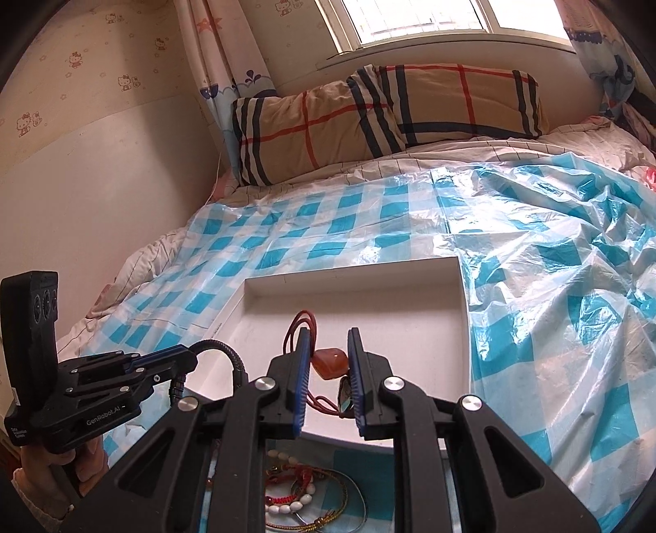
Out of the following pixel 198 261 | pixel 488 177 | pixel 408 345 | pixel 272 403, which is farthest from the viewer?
pixel 198 261

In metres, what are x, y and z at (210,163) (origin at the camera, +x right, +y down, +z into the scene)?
(-0.611, -0.571, 1.106)

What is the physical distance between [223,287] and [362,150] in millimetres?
605

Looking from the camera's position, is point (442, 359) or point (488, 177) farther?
point (488, 177)

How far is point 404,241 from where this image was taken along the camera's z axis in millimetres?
362

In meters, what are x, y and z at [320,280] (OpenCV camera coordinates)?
(-0.011, 0.007, 0.306)

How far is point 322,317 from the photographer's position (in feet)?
0.937

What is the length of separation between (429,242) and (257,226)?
47.6 cm

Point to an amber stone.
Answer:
(331,360)

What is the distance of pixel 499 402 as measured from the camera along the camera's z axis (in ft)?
0.436

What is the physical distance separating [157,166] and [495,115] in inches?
51.34

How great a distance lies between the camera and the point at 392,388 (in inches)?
2.91

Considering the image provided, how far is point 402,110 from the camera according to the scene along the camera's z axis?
68.6cm

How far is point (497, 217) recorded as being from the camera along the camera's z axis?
1.063 feet

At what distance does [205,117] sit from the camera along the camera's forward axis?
3.371ft

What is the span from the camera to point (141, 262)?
60.3cm

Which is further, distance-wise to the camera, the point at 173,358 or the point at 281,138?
the point at 281,138

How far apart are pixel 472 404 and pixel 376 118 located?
0.854 metres
